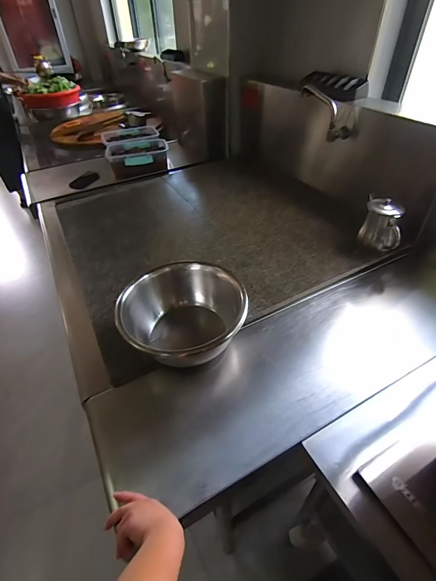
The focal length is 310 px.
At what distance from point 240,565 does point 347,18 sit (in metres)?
1.90

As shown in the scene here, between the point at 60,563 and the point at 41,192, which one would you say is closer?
the point at 60,563

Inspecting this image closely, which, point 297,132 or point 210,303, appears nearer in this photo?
point 210,303

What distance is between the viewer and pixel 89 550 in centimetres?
105.1

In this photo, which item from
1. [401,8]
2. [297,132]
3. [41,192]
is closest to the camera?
[401,8]

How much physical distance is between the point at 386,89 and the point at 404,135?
11.61 inches

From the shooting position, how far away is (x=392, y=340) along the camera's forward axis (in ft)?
3.47

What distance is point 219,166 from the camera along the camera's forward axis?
1670mm

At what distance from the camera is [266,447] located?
23.34 inches

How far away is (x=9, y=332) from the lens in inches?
75.01

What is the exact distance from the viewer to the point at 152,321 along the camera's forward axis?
0.77m

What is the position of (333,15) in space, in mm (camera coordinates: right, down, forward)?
(407, -967, 1099)

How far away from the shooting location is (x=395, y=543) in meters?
0.49

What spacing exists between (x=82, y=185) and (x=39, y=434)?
120.8 cm

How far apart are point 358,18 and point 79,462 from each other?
5.992ft

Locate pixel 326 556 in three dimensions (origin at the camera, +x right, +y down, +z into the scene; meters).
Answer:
(0.351, 0.862, 1.014)

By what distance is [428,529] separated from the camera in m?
0.49

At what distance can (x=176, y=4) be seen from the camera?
1.90 m

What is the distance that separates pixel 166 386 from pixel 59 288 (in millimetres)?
462

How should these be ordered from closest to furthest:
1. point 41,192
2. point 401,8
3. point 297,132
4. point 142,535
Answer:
point 142,535 < point 401,8 < point 41,192 < point 297,132

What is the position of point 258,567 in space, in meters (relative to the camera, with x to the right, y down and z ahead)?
(0.138, 0.938, 1.060)

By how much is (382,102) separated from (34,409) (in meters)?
2.00

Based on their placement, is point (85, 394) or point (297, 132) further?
point (297, 132)
